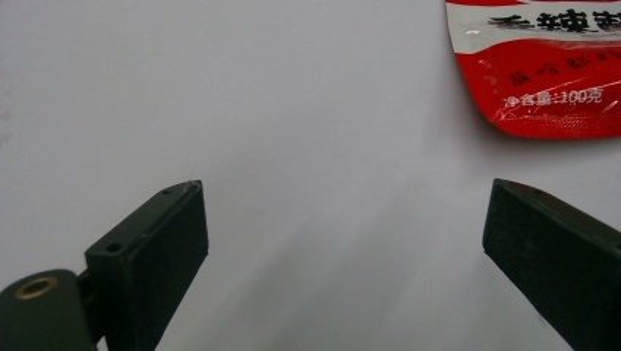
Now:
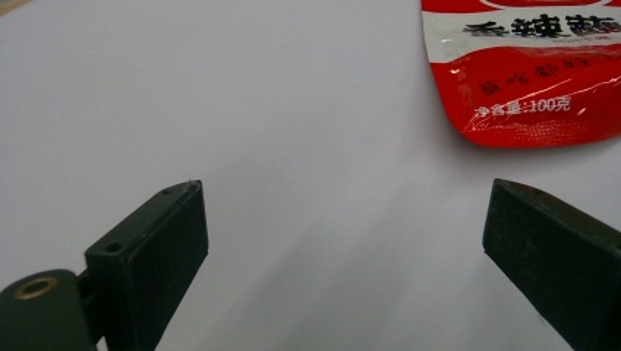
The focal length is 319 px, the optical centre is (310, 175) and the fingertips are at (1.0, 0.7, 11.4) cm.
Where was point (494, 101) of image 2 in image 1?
[524, 91]
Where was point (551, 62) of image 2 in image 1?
[582, 54]
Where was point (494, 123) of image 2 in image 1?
[523, 113]
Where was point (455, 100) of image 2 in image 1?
[482, 89]
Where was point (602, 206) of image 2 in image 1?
out of view
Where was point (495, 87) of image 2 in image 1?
[525, 77]
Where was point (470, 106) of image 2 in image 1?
[499, 95]
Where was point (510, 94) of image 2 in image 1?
[540, 84]
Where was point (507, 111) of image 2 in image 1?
[537, 101]
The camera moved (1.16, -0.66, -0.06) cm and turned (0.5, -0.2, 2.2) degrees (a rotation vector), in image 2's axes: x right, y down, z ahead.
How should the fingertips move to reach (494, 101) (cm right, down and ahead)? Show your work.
In image 1: (524, 91)
Lens distortion: small
Without the rotation = (524, 91) rotated by (-0.5, 0.2, -2.2) degrees = (522, 86)
Parallax in x = 522 - 494 = 28 px
Pixels from centre = 522 - 310 = 212 px
Depth = (focal length * move right - pixels from centre * move ahead) / parallax = (319 * 1.16 - 212 * (-0.06)) / 28 = (370.04 - (-12.72)) / 28 = 382.76 / 28 = 13.7 cm
Right of the camera = (x - centre x) * depth / focal length = (494 - 310) * 13.7 / 319 = 7.9 cm
Down from the camera = (y - centre y) * depth / focal length = (101 - 175) * 13.7 / 319 = -3.2 cm
Offset = (right, down, depth) - fingertips = (7.9, -3.2, 13.7) - (1.0, 0.7, 11.4) = (6.9, -3.9, 2.3) cm
Is that point where the fingertips would close? no
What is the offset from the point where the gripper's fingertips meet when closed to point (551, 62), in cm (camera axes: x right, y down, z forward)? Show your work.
In image 1: (582, 54)
Lens distortion: small
Without the rotation = (582, 54) rotated by (-0.5, 0.2, -2.2) degrees = (578, 46)
Parallax in x = 578 - 551 = 27 px
Pixels from centre = 578 - 310 = 268 px
Depth = (focal length * move right - pixels from centre * move ahead) / parallax = (319 * 1.16 - 268 * (-0.06)) / 27 = (370.04 - (-16.08)) / 27 = 386.12 / 27 = 14.3 cm
Right of the camera ~ 10.9 cm
Down from the camera ~ -5.2 cm
Offset = (right, down, depth) - fingertips = (10.9, -5.2, 14.3) - (1.0, 0.7, 11.4) = (9.9, -5.9, 2.9) cm
Is that point where the fingertips would close? no
